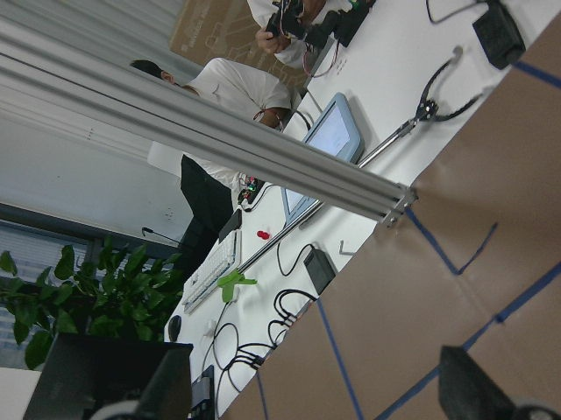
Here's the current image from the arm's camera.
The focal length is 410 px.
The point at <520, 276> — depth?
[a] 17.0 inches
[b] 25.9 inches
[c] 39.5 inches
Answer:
[a]
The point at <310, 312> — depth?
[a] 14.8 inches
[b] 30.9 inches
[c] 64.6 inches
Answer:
[b]
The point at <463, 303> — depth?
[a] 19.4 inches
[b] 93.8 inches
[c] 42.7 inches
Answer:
[a]
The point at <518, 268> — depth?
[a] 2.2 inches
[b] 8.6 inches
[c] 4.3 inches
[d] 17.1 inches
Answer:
[d]
